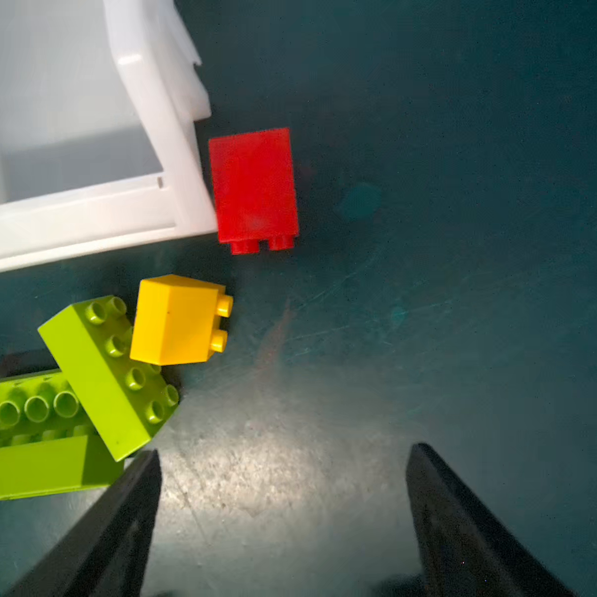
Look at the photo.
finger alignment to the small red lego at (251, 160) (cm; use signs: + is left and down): [1, -7]
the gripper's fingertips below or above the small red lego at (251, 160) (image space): below
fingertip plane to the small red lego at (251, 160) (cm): 7
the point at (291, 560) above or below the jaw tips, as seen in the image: below
